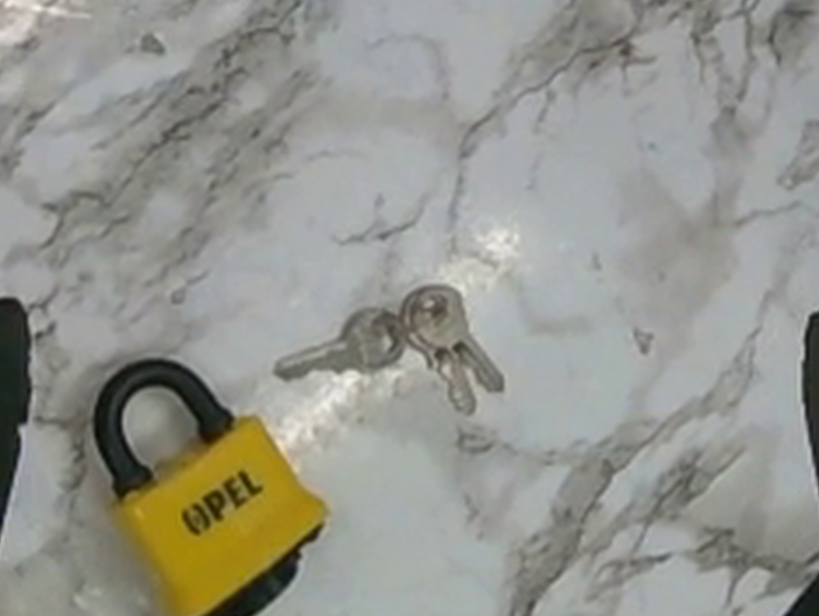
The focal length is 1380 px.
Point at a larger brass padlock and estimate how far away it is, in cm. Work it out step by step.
Location: (225, 519)
Edge pixels: (110, 382), (271, 598)
Size in the image = sqrt((271 - 110)^2 + (598 - 382)^2) = 269 px
True size ≈ 7.0 cm
Depth = focal length * true size / size in the image = 1380 * 7.0 / 269 = 35.9 cm
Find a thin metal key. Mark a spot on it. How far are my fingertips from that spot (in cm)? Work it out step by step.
Where the fingertips would meet: at (412, 340), depth ≈ 14.9 cm
Thin metal key: at (435, 316), depth ≈ 41.3 cm
Ahead = object depth - fingertip depth = 41.3 - 14.9 = 26.4 cm
Right of the fingertips ≈ -0.4 cm
Down from the fingertips ≈ 2.6 cm
Distance = sqrt(ahead^2 + right^2 + down^2) = sqrt(26.4^2 + (-0.4)^2 + 2.6^2) = 26.5 cm
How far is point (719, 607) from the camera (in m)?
0.452
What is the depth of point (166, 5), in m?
0.385
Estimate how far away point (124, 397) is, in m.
0.355
